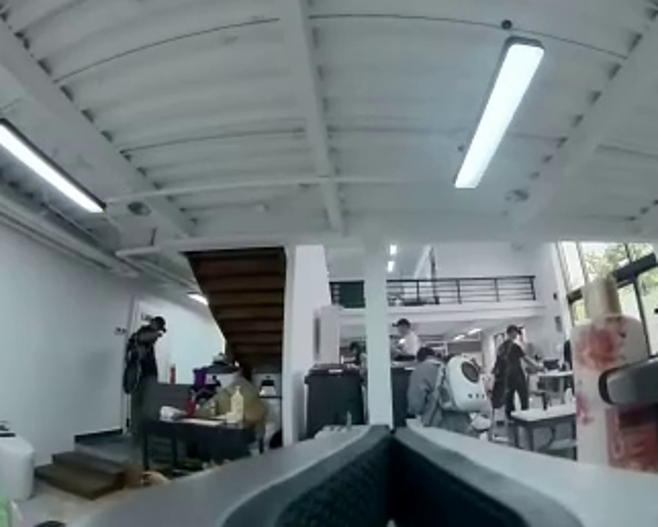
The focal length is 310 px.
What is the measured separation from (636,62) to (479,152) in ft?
3.504

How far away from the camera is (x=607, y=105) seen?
4.196ft

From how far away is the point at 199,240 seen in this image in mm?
3202

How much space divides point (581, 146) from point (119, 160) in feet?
10.971

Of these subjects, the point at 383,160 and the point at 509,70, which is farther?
the point at 383,160

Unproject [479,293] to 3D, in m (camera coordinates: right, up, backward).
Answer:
(2.561, -0.500, -4.837)

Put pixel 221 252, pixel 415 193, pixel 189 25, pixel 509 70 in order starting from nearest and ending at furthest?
pixel 509 70
pixel 189 25
pixel 415 193
pixel 221 252

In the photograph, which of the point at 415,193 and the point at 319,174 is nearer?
the point at 319,174

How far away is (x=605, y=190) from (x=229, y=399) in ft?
13.283

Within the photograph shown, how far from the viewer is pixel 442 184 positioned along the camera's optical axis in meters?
2.491

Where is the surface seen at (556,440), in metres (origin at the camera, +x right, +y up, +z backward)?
(2.019, -1.633, -2.056)

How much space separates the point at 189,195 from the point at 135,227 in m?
1.093

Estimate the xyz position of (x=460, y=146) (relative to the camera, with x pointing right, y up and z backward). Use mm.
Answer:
(922, 868, -2016)

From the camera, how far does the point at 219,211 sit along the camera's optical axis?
121.96 inches

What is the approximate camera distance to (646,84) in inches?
38.65

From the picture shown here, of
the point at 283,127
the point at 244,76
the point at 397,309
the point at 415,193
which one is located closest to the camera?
the point at 244,76

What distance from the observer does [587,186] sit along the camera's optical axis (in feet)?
7.279

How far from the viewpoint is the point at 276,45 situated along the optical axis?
4.704ft

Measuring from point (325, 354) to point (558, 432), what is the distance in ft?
9.440

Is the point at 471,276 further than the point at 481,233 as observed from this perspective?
Yes

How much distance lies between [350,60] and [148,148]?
1.610m

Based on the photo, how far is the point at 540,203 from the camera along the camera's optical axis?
222.9cm

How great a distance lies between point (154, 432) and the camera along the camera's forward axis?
2.209 meters
